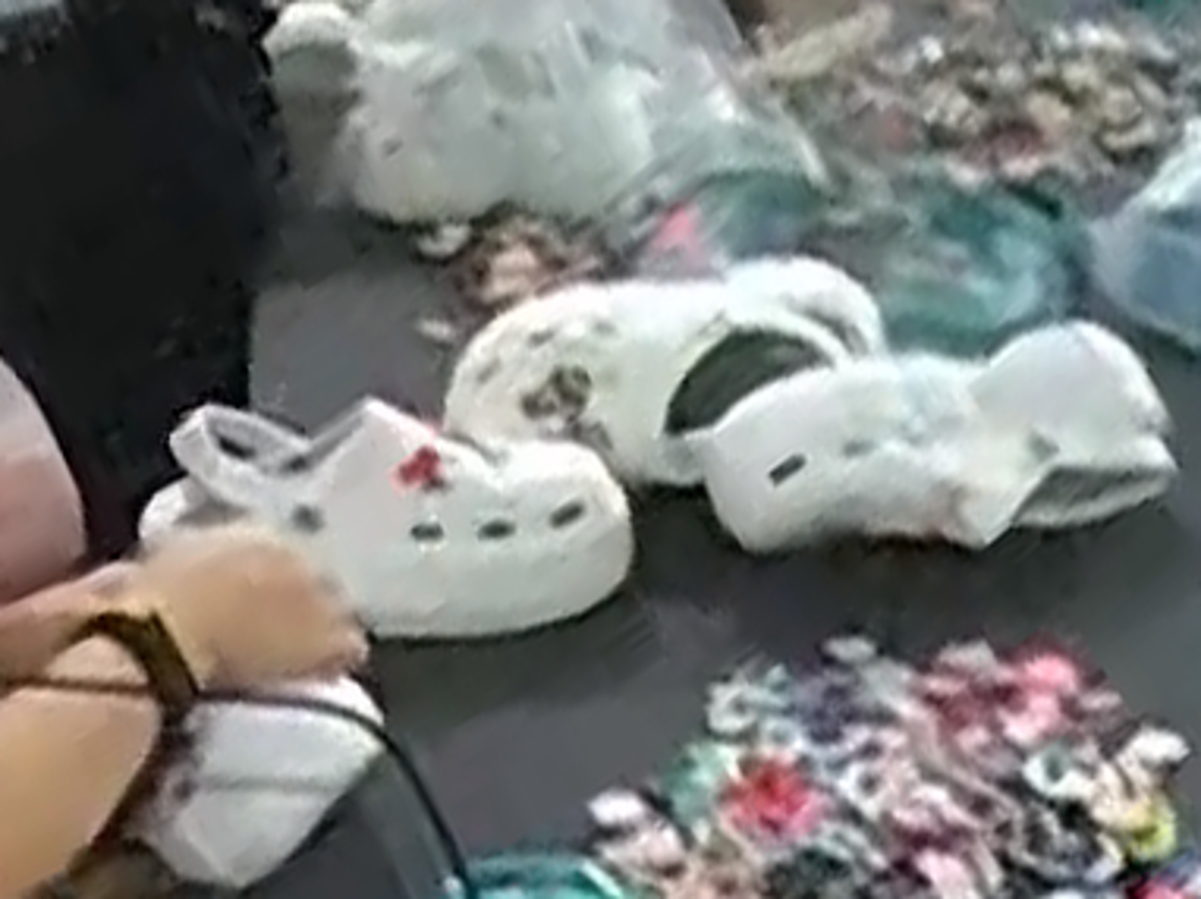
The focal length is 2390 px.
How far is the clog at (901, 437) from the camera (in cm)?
127.5
